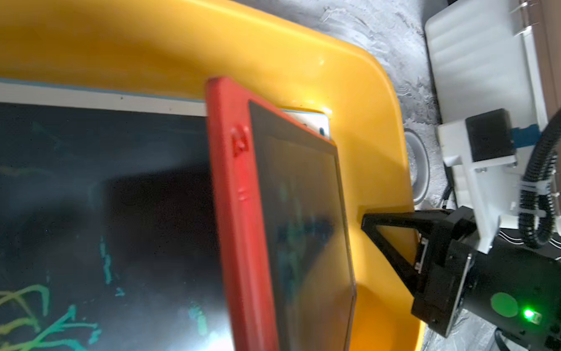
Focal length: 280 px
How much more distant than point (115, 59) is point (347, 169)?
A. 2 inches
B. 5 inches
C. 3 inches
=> B. 5 inches
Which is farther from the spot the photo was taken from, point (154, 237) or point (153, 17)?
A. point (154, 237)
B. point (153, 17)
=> A. point (154, 237)
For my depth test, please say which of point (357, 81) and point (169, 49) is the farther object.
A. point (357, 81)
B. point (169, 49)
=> A. point (357, 81)
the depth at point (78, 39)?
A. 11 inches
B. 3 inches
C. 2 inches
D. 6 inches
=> D. 6 inches
